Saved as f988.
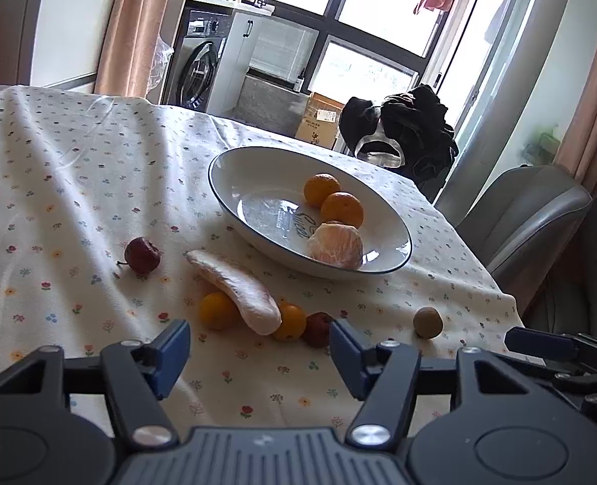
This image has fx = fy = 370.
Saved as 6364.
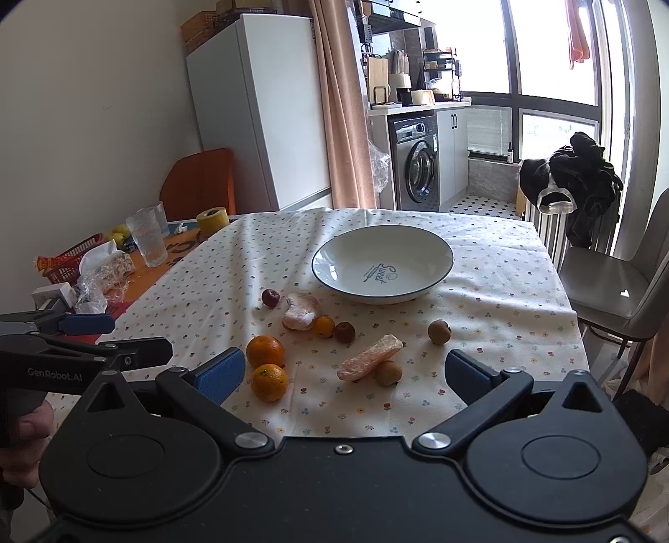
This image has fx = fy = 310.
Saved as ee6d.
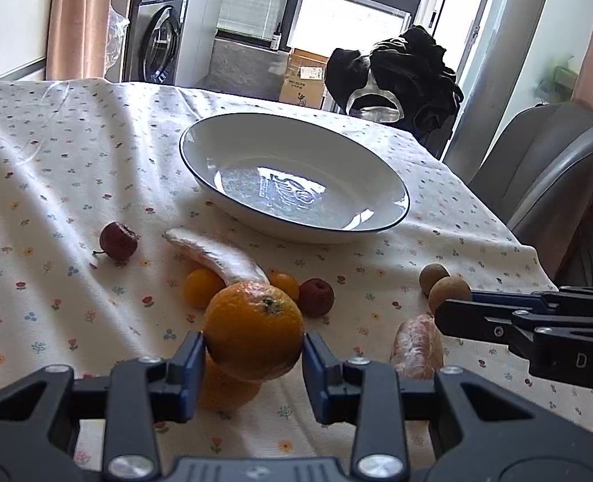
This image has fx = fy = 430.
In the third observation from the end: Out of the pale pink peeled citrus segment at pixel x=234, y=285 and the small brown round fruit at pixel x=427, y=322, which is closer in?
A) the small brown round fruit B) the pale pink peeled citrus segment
B
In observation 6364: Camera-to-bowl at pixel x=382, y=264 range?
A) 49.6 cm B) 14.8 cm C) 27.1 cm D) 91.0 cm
A
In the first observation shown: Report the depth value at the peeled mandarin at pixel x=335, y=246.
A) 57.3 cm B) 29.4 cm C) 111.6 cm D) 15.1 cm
B
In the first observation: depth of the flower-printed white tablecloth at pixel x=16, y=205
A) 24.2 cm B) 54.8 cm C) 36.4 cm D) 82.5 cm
A
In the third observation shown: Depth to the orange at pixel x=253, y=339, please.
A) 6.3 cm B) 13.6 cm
B
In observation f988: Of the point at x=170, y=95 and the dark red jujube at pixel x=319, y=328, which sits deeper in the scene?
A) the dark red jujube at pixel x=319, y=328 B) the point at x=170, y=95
B
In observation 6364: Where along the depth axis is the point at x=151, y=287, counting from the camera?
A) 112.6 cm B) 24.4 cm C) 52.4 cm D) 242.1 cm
C
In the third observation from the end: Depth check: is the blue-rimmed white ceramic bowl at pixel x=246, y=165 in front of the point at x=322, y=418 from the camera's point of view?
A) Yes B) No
B
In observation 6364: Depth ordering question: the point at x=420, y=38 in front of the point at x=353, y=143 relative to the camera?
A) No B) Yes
A
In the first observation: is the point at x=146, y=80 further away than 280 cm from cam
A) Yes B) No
B
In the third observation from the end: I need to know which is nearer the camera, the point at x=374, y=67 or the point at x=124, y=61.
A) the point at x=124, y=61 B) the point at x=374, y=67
A
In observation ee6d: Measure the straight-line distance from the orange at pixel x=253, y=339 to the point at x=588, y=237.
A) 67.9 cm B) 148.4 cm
B
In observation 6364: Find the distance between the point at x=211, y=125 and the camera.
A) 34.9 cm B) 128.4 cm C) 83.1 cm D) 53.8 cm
B
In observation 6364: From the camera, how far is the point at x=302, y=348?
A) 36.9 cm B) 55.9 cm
A
